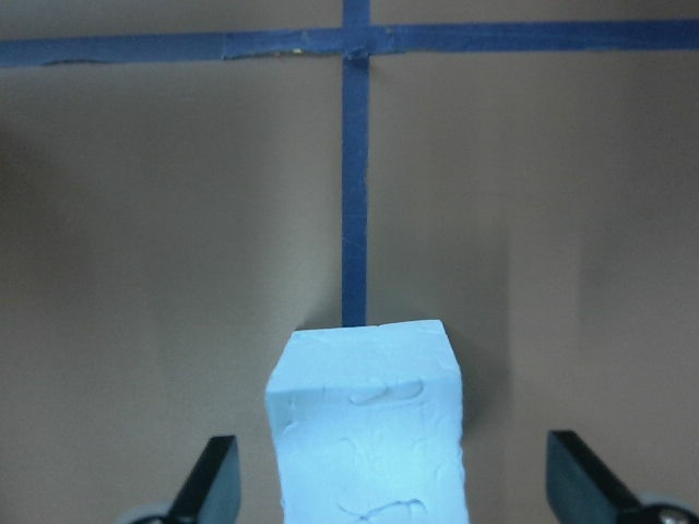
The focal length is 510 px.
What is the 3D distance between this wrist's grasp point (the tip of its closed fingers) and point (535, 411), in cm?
8.0

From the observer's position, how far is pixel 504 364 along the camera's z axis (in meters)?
0.206

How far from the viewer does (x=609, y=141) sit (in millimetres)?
186

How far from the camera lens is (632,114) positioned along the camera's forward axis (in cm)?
18.4

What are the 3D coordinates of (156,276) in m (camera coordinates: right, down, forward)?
(-0.080, 0.006, 0.210)

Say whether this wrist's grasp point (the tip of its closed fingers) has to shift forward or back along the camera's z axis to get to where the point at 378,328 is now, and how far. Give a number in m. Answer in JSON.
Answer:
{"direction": "forward", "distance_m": 0.043}

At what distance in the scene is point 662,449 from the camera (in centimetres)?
20.8

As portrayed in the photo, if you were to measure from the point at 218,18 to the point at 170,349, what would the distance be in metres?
0.134

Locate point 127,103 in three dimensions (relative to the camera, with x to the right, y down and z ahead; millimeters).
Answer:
(-87, -62, 197)

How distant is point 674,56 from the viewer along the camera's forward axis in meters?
0.179

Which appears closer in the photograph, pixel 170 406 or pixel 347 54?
pixel 347 54

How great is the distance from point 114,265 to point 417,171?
130mm

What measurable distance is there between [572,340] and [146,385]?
0.586ft

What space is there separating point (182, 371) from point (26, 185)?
0.099 m

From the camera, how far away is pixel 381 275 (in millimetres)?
202

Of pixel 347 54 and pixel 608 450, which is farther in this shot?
pixel 608 450

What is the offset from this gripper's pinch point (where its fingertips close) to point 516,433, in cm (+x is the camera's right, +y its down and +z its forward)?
(5.7, 1.4, 5.1)

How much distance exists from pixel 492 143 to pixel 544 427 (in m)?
0.118

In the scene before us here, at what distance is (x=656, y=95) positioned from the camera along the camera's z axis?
0.597 ft

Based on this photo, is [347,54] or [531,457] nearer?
[347,54]

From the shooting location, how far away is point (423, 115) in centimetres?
18.9

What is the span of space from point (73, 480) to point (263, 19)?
21.7 cm

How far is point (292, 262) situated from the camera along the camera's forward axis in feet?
0.670

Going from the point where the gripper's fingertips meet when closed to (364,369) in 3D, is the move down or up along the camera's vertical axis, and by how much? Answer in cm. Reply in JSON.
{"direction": "up", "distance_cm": 2.3}

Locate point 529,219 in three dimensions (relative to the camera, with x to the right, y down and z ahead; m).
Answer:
(0.068, -0.016, 0.194)
